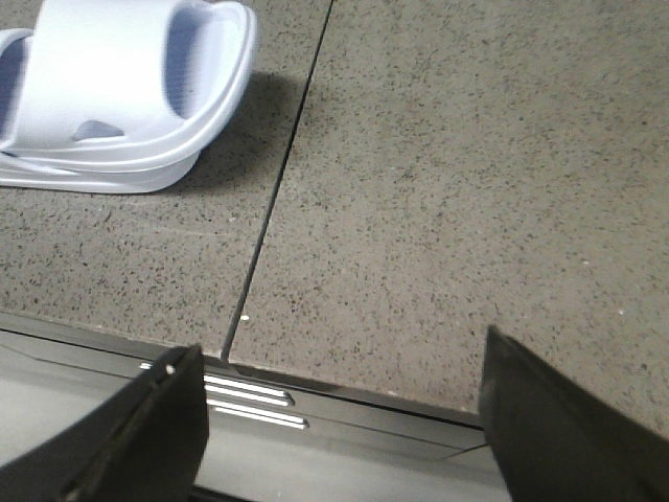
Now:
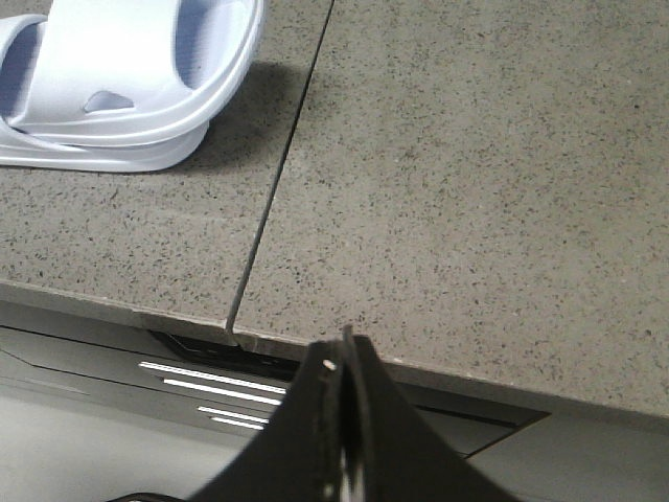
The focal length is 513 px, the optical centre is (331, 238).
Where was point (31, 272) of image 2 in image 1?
[26, 299]
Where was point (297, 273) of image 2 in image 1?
[292, 301]
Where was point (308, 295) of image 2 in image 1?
[304, 325]
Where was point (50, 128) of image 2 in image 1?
[40, 153]
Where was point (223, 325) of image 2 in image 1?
[218, 355]
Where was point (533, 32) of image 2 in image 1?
[540, 39]
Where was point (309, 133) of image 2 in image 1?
[306, 151]
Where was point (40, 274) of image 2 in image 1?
[34, 301]
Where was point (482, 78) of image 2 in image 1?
[485, 91]
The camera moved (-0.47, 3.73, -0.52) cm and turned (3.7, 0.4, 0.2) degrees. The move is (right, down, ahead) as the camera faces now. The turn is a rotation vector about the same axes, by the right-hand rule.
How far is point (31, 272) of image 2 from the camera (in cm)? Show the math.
Match in image 1: (26, 299)
Lens distortion: small
With the camera's turn undone = (26, 299) rotated by (-3.7, -0.4, -0.2) degrees = (18, 334)
Parallax in y = 334 - 272 = 62 px
Pixels from centre = 334 - 238 = 96 px
Depth = (focal length * move down - pixels from centre * move ahead) / parallax = (513 * 3.73 - 96 * (-0.52)) / 62 = (1913.49 - (-49.92)) / 62 = 1963.41 / 62 = 31.7 cm
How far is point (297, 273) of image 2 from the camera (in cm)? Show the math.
Match in image 1: (292, 301)
Lens distortion: small
With the camera's turn undone = (292, 301) rotated by (-3.7, -0.4, -0.2) degrees = (288, 335)
Parallax in y = 335 - 273 = 62 px
Pixels from centre = 335 - 238 = 97 px
Depth = (focal length * move down - pixels from centre * move ahead) / parallax = (513 * 3.73 - 97 * (-0.52)) / 62 = (1913.49 - (-50.44)) / 62 = 1963.93 / 62 = 31.7 cm
